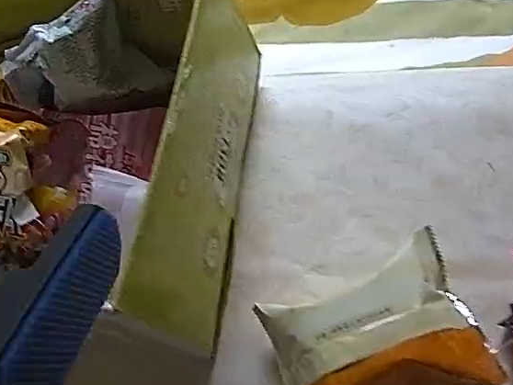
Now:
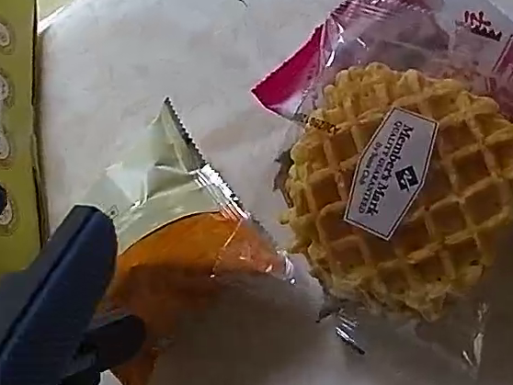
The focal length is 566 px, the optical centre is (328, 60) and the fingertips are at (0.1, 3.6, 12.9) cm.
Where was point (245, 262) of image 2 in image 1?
[480, 372]
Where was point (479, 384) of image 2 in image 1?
out of view
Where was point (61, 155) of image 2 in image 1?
[265, 221]
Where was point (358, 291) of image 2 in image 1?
out of view
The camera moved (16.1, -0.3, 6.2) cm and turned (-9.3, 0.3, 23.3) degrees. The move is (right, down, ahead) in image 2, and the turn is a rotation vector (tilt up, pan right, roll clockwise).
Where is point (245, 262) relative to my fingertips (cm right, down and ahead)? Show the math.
In image 1: (480, 372)
Lens distortion: too large to triangulate
Estimated depth ≈ 20.9 cm
Right of the camera ≈ -3.3 cm
Down from the camera ≈ 7.8 cm
From the fingertips = (right, down, depth) - fingertips = (-3.3, 7.8, 20.9) - (0.1, 3.6, 12.9) = (-3.4, 4.2, 8.0) cm
Between the fingers? no
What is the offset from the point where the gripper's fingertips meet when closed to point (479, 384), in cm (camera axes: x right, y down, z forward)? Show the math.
In image 1: out of view, so can't triangulate
Estimated depth ≈ 18.0 cm
Right of the camera ≈ 5.6 cm
Down from the camera ≈ 12.0 cm
From the fingertips = (right, down, depth) - fingertips = (5.6, 12.0, 18.0) - (0.1, 3.6, 12.9) = (5.5, 8.4, 5.1) cm
Between the fingers? no
